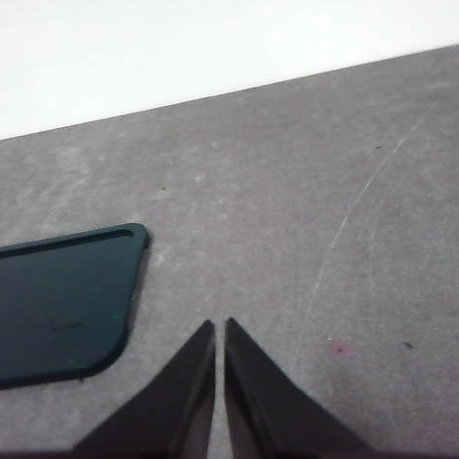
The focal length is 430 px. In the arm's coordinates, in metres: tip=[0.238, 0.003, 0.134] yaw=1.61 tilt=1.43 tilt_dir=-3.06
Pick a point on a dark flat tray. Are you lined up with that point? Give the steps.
Dark flat tray: pixel (16, 307)
Where the gripper would land, going straight down: below the image
Offset right in the image ≈ -0.187 m
Offset up in the image ≈ 0.173 m
Image right, in the arm's axes = (cos(yaw), sin(yaw)) = (cos(1.61), sin(1.61)) = (-0.039, 0.999)
Image up, in the arm's axes = (-sin(yaw), cos(yaw)) = (-0.999, -0.039)
Move = offset right * image right + offset up * image up = -0.187 * (-0.039, 0.999) + 0.173 * (-0.999, -0.039) = (-0.166, -0.194) m
New position = tip + move = (0.238, 0.003) + (-0.166, -0.194) = (0.072, -0.191) m
Distance to move = sqrt((-0.166)^2 + (-0.194)^2) = 0.255 m
Lined up (within 0.02 m)? 0.255 >= 0.02, so no
